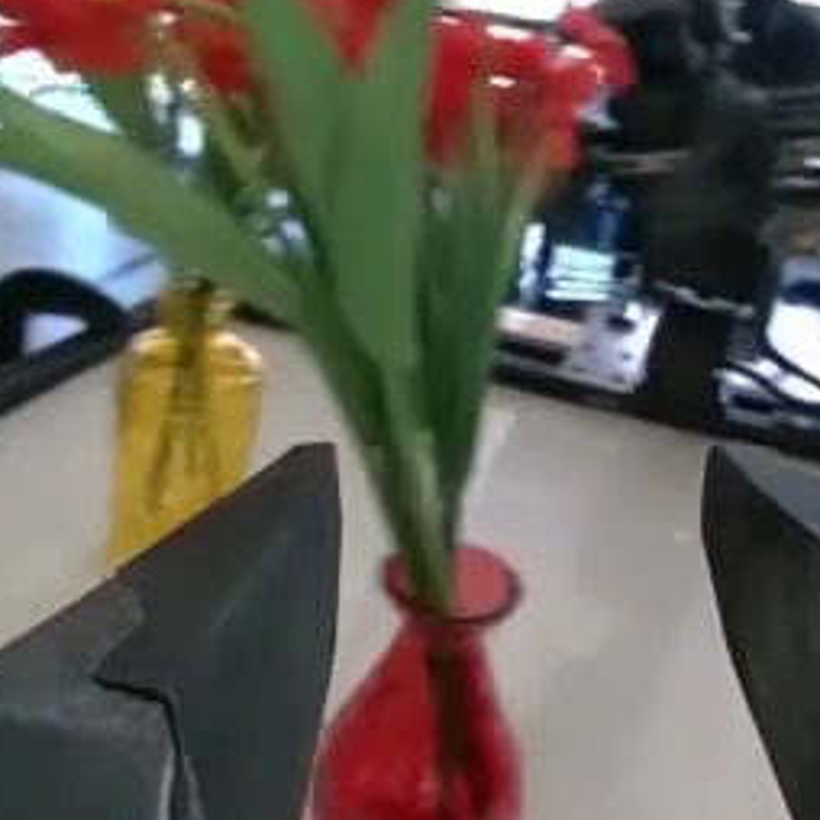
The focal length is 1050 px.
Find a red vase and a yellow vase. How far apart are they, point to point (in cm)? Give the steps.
Red vase: at (418, 753), depth ≈ 31.3 cm
Yellow vase: at (182, 414), depth ≈ 45.0 cm
Gap across the image ≈ 13.5 cm
Depth gap = 45.0 − 31.3 = 13.7 cm
Distance = √(gap across the image² + depth gap²) = √(13.5² + 13.7²) = 19.2 cm
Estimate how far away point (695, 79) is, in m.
0.534
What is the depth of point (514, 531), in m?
0.564
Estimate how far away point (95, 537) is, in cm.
49.9
